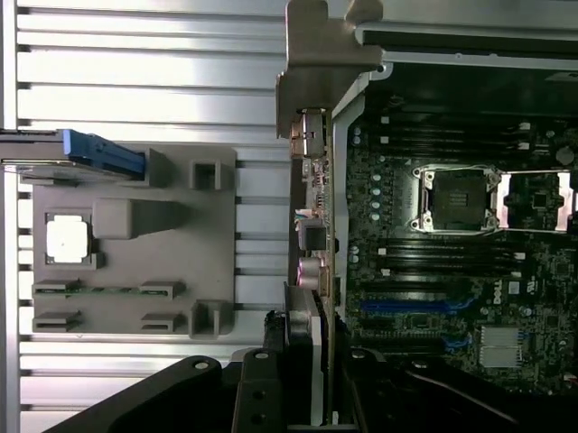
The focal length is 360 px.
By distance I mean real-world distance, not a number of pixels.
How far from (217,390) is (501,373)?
406 millimetres

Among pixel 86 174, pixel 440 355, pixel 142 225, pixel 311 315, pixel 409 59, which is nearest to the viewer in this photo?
pixel 311 315

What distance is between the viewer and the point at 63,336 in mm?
396

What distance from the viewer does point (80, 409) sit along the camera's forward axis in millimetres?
399

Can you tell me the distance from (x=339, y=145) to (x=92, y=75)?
309mm

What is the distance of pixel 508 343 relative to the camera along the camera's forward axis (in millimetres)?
382

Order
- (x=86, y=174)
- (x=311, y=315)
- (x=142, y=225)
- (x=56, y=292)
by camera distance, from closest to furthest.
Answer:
(x=311, y=315) < (x=142, y=225) < (x=86, y=174) < (x=56, y=292)

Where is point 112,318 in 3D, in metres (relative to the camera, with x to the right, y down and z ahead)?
(-0.193, 0.108, 0.388)

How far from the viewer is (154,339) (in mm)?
397

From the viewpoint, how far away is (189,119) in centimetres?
39.0

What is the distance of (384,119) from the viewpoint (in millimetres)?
358

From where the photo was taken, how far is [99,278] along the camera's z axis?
38.7cm

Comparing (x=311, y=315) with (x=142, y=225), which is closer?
(x=311, y=315)

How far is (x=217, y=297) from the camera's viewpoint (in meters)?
0.39

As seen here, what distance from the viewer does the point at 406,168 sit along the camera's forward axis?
0.38 metres

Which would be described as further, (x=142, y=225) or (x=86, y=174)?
(x=86, y=174)

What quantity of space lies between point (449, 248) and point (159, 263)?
315 millimetres

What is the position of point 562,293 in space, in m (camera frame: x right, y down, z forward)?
(0.302, 0.081, 0.387)

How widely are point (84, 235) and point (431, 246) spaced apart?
36.7 cm

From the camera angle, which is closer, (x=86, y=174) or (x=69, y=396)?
(x=86, y=174)

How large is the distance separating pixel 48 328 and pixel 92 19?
0.34 meters

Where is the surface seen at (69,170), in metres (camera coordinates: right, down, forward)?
(-0.170, -0.039, 0.274)
